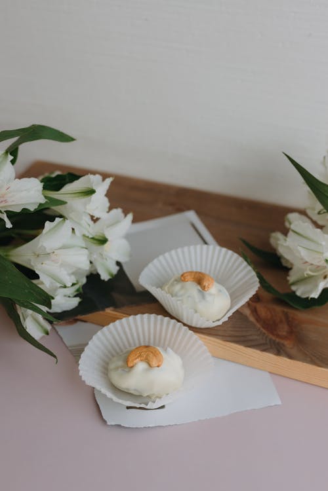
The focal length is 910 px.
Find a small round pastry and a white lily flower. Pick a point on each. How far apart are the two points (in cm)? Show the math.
Small round pastry: pixel (147, 371), depth ~ 51.9 cm
White lily flower: pixel (54, 254), depth ~ 54.3 cm
Offset across the image ~ 8.7 cm
Depth offset = 54.3 - 51.9 = 2.4 cm
Straight-line distance = sqrt(offset across the image**2 + depth offset**2) = sqrt(8.7**2 + 2.4**2) = 9.0 cm
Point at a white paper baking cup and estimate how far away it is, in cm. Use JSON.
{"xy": [140, 337], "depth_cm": 55.9}
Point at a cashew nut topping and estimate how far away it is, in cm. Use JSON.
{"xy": [145, 356], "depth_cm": 52.3}
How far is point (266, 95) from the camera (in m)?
0.643
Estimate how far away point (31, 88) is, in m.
0.717
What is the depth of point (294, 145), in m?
0.656
